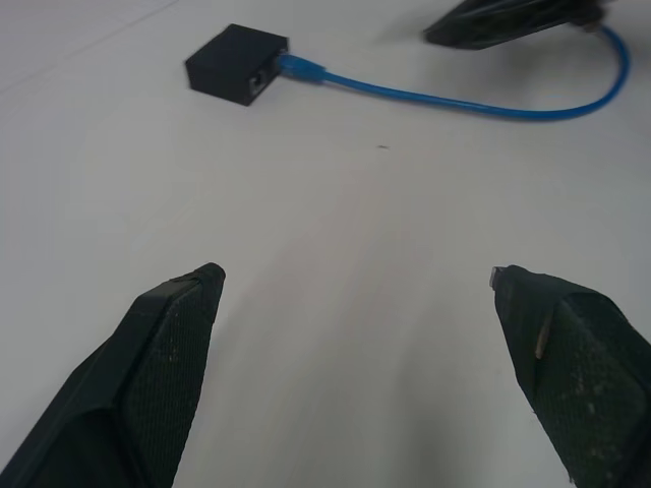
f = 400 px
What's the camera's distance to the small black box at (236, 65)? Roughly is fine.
Roughly 22 centimeters
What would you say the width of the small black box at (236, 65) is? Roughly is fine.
Roughly 5 centimeters
